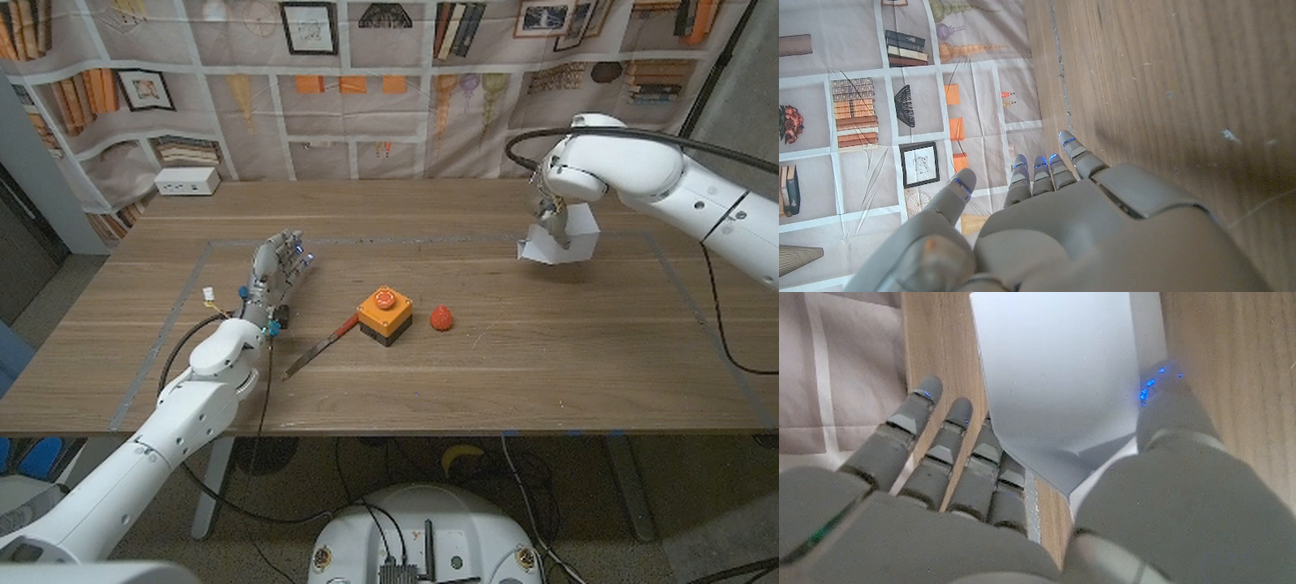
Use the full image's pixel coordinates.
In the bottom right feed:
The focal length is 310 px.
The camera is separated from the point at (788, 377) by 38 cm.
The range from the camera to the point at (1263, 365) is 23 cm.
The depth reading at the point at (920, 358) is 47 cm.
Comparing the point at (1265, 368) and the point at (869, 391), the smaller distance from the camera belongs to the point at (1265, 368).
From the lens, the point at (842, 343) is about 43 cm away.
